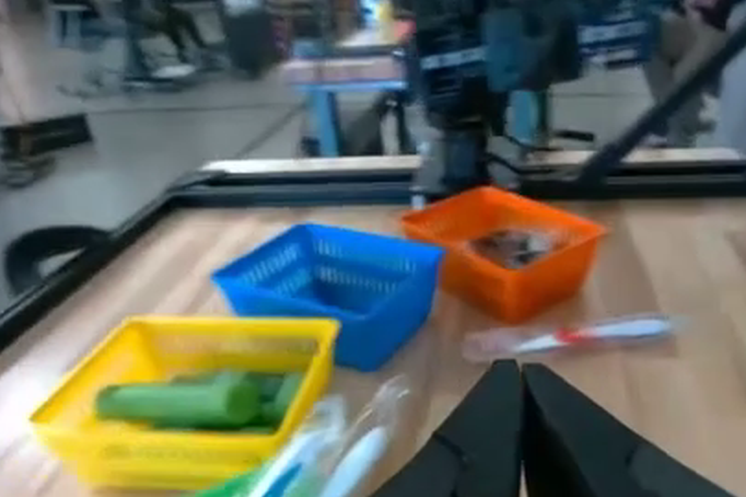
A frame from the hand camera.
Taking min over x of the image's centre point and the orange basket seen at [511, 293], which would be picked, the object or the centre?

The centre

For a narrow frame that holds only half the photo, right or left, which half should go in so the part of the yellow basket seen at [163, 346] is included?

Left

